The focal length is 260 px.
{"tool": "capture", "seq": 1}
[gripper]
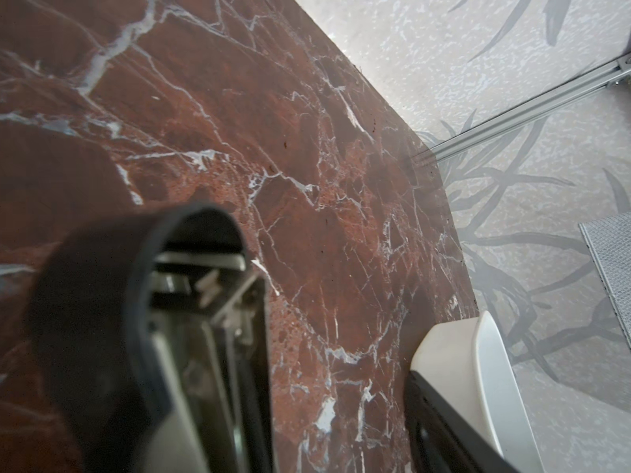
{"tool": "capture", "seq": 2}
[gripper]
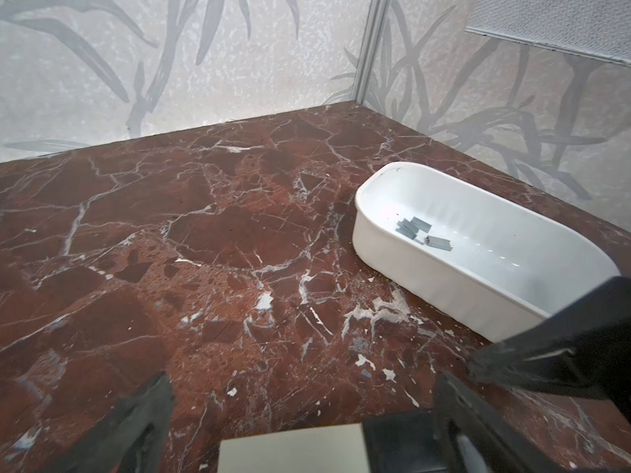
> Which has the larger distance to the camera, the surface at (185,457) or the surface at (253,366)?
the surface at (253,366)
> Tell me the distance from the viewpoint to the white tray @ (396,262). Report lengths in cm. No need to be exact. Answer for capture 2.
27 centimetres
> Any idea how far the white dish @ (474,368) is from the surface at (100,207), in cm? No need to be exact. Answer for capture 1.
27 centimetres
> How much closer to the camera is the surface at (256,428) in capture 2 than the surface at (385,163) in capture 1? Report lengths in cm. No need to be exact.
20 centimetres
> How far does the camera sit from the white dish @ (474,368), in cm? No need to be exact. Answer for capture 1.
22 centimetres
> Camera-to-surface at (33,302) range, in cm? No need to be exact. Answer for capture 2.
21 centimetres
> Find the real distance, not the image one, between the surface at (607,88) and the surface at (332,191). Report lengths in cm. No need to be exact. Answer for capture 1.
70 centimetres
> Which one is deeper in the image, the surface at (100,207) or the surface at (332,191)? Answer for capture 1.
the surface at (332,191)
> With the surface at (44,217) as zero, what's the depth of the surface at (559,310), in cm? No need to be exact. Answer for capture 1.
49 centimetres
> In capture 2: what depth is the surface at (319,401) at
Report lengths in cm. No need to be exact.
20 centimetres
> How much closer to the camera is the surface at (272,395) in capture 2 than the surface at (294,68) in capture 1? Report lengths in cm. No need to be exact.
5 centimetres
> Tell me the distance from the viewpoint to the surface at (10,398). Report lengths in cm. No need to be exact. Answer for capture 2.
17 centimetres
